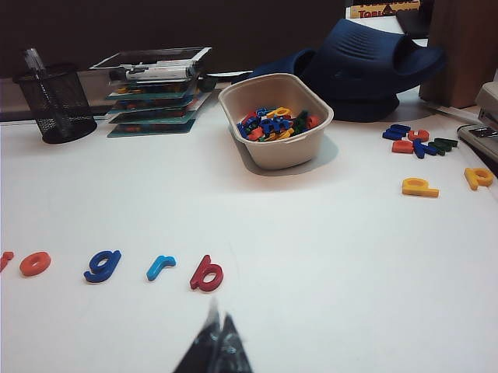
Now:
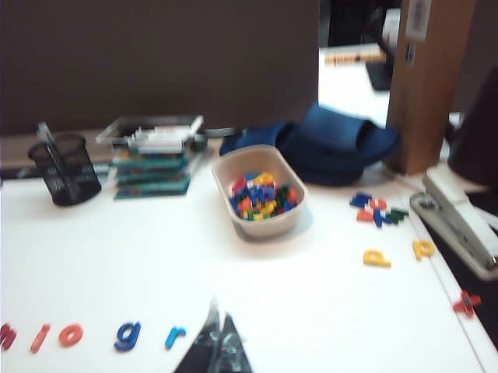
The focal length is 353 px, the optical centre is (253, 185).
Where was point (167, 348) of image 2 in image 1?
[150, 280]
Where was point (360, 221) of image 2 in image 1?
[396, 153]
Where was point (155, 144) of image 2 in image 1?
[156, 74]
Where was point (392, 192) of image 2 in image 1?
[435, 124]
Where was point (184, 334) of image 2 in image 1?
[173, 265]
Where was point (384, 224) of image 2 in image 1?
[426, 155]
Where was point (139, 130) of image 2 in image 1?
[140, 63]
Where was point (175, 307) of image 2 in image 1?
[165, 236]
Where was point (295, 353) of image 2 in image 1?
[313, 287]
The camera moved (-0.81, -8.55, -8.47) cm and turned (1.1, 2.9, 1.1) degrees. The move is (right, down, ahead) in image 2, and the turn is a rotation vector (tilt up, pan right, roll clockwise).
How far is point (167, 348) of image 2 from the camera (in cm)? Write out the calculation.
In image 1: (150, 280)
Lens distortion: small
Corrected for the turn = (150, 280) rotated by (-1.1, -2.9, -1.1) degrees = (132, 291)
Shift in y = 291 - 348 = -57 px
Pixels from centre = 291 - 185 = 106 px
Depth = (focal length × move down - pixels from centre × move ahead) / shift = (353 × (-8.55) - 106 × (-8.47)) / (-57) = (-3018.15 - (-897.82)) / (-57) = -2120.33 / (-57) = 37.2 cm
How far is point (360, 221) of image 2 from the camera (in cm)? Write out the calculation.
In image 1: (396, 153)
Lens distortion: small
Corrected for the turn = (396, 153) rotated by (-1.1, -2.9, -1.1) degrees = (375, 158)
Shift in y = 158 - 221 = -63 px
Pixels from centre = 158 - 185 = -27 px
Depth = (focal length × move down - pixels from centre × move ahead) / shift = (353 × (-8.55) - (-27) × (-8.47)) / (-63) = (-3018.15 - 228.69) / (-63) = -3246.84 / (-63) = 51.5 cm
